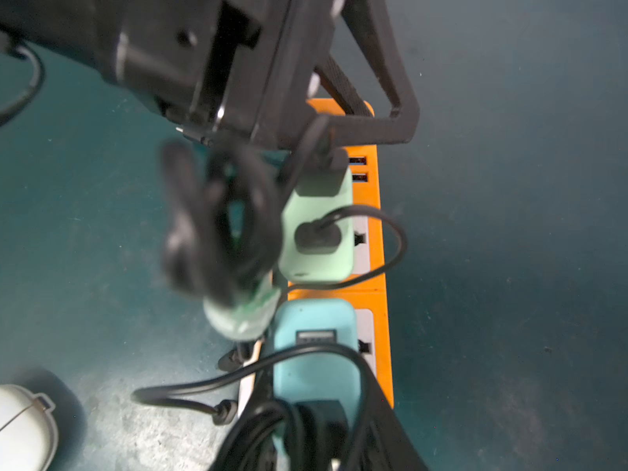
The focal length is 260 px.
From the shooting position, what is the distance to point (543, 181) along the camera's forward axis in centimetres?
17.9

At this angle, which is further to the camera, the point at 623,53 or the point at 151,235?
the point at 623,53

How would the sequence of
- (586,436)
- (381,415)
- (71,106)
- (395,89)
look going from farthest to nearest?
(71,106) > (586,436) > (395,89) > (381,415)

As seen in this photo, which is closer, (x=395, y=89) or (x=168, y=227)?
(x=395, y=89)

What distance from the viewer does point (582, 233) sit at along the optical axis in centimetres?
17.2

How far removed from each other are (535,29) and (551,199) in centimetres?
13.4

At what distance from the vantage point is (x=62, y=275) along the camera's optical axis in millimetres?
169

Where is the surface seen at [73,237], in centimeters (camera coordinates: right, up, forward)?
(-15.9, -0.1, 17.4)

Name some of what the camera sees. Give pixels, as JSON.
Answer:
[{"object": "strip", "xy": [381, 264]}]

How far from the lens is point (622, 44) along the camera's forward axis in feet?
0.67

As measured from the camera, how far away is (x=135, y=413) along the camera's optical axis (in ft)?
0.50

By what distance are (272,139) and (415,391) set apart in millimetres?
153

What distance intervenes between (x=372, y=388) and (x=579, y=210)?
199mm

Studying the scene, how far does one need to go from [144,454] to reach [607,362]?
268 millimetres

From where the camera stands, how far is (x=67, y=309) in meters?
0.16

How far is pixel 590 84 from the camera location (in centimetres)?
19.5

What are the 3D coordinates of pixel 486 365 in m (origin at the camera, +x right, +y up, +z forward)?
(0.101, -0.070, 0.156)

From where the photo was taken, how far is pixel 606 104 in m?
0.19
